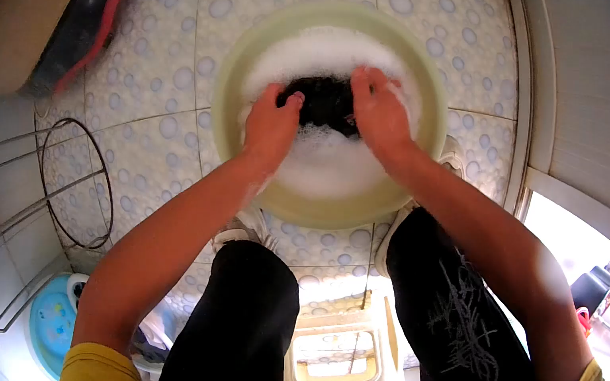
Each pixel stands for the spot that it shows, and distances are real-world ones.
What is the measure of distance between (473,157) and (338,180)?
0.276 meters

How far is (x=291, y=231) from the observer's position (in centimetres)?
43.2

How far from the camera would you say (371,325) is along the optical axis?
1.291 ft

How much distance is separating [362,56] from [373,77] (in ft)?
0.126

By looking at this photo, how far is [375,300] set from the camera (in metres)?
0.442

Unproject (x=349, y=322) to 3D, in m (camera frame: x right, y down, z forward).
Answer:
(0.083, 0.248, 0.408)

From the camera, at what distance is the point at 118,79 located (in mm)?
338

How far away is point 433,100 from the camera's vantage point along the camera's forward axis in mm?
267

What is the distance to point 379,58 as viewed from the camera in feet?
0.930

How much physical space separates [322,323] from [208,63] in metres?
0.505

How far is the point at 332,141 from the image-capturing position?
1.102 ft

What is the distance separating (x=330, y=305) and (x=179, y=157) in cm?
42.7

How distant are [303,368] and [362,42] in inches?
29.35

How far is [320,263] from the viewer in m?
0.454

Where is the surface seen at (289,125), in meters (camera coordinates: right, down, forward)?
(-0.017, -0.070, 0.258)

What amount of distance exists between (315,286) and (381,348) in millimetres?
185

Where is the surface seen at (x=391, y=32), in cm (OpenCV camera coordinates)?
(10.5, -19.7, 24.4)

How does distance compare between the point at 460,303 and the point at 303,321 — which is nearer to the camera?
the point at 460,303

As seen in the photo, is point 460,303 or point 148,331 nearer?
point 460,303

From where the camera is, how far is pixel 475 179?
0.394 metres
